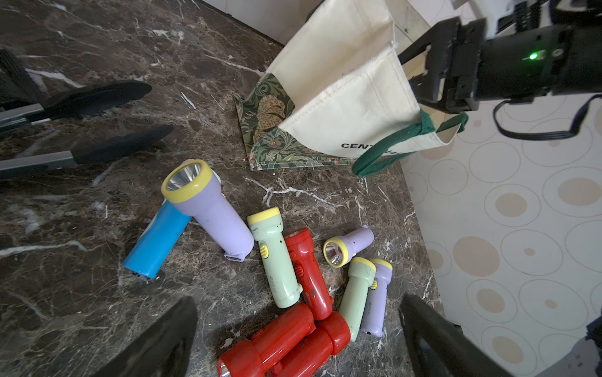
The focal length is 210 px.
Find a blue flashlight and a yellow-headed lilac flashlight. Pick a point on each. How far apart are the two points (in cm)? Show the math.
Blue flashlight: at (155, 242), depth ≈ 19.7 cm
Yellow-headed lilac flashlight: at (211, 216), depth ≈ 20.8 cm
Difference in the image plane ≈ 5.2 cm
Depth difference = 20.8 - 19.7 = 1.1 cm
Distance = sqrt(difference in the image plane^2 + depth difference^2) = sqrt(5.2^2 + 1.1^2) = 5.3 cm
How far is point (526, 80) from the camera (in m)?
0.193
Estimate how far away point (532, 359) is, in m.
0.517
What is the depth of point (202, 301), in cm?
23.8
